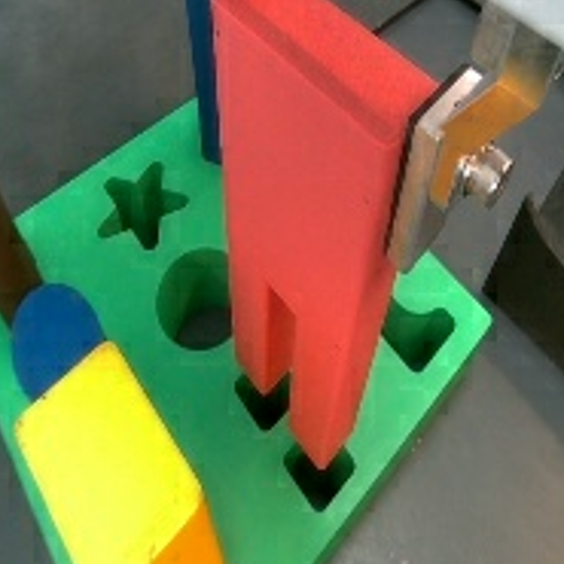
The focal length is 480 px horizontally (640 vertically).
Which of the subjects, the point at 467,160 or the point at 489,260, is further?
the point at 489,260

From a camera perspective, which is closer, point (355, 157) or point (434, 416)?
point (355, 157)

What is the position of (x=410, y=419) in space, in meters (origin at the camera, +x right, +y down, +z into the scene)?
(0.066, 0.052, 0.246)

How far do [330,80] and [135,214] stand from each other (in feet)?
0.808

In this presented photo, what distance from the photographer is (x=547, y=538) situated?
27.1cm

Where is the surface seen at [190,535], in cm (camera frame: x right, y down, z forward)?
(-2.5, 5.2, 13.4)

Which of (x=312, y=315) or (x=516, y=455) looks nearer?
(x=312, y=315)

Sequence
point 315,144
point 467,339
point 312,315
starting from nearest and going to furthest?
point 315,144, point 312,315, point 467,339

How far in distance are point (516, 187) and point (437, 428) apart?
183 mm

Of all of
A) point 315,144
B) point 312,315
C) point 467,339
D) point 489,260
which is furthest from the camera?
point 489,260

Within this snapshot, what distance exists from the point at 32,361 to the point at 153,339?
0.233ft

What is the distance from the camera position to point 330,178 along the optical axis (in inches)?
4.83

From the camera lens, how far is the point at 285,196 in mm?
144

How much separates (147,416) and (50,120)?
9.92 inches

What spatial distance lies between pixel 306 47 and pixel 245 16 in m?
0.019

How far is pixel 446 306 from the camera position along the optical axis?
275mm

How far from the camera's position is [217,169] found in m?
0.319

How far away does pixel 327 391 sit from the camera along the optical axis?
18.0 centimetres

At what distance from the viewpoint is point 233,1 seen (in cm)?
12.8

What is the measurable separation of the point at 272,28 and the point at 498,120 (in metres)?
0.060

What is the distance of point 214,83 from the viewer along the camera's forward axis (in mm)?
279

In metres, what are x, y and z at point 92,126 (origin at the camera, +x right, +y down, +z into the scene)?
(-0.136, -0.084, 0.342)

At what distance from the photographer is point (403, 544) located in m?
0.268
